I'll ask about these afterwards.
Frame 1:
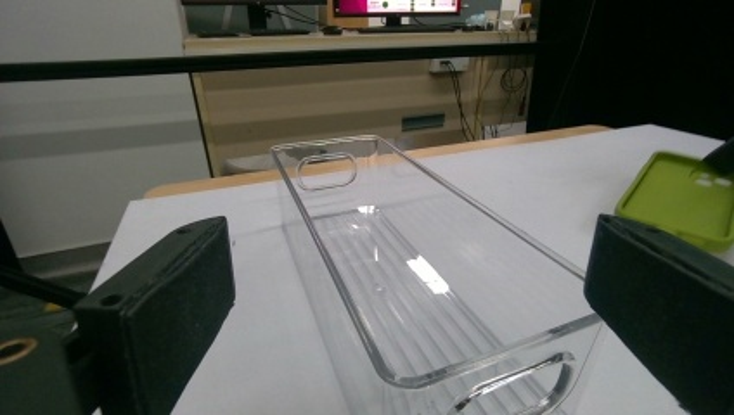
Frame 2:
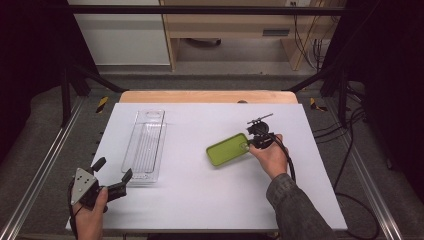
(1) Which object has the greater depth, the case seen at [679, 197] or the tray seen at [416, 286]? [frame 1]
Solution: case
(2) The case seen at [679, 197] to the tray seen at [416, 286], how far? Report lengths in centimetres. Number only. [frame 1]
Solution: 25.4
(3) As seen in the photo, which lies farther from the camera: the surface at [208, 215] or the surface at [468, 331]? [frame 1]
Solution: surface at [208, 215]
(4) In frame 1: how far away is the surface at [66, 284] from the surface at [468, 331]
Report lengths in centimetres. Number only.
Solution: 158.7
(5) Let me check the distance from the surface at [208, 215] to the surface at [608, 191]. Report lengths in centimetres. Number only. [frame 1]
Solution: 42.5
